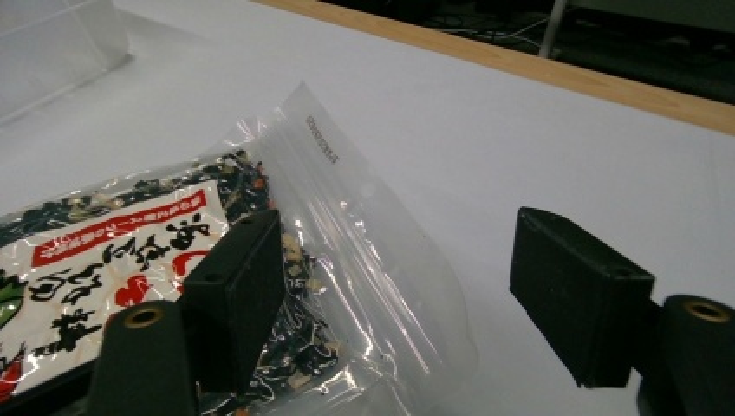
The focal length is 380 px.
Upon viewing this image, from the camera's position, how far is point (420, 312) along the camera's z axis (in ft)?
0.508

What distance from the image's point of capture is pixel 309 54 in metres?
0.321

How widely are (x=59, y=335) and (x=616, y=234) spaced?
9.89 inches

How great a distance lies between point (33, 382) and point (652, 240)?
0.270 metres

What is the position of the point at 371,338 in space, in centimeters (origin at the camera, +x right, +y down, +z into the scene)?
(0.2, 5.0, 14.4)

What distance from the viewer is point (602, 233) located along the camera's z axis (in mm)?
190

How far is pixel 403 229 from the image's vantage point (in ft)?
0.582

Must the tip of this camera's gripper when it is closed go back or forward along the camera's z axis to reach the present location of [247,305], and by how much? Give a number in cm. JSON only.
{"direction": "back", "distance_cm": 4.0}

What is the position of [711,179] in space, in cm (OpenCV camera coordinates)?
(19.4, -1.6, 21.1)

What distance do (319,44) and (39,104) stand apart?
222 millimetres

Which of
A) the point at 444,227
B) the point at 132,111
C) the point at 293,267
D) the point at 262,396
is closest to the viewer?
the point at 262,396

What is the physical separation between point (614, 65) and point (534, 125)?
1.653 m

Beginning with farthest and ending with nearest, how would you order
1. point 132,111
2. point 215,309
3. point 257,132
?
point 132,111, point 257,132, point 215,309

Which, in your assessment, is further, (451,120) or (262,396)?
(451,120)

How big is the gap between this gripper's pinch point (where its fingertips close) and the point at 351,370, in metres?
0.060

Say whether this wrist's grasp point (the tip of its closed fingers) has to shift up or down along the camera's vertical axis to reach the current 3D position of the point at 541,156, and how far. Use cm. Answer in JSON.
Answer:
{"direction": "up", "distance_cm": 3.7}

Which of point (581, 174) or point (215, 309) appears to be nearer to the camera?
point (215, 309)

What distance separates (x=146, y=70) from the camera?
1.035 feet

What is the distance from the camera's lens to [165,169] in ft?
0.707

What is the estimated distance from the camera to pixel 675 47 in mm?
1592

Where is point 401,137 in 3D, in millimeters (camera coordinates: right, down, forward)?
(22, -45, 245)

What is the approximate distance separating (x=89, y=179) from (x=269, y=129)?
0.375 ft

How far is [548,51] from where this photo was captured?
58.08 inches

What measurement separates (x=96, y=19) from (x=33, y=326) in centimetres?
25.0

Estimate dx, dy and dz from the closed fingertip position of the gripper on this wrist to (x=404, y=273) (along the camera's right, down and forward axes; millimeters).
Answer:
(8, 22, 50)

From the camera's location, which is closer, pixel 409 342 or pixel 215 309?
pixel 215 309

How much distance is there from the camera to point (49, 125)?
26.8 centimetres
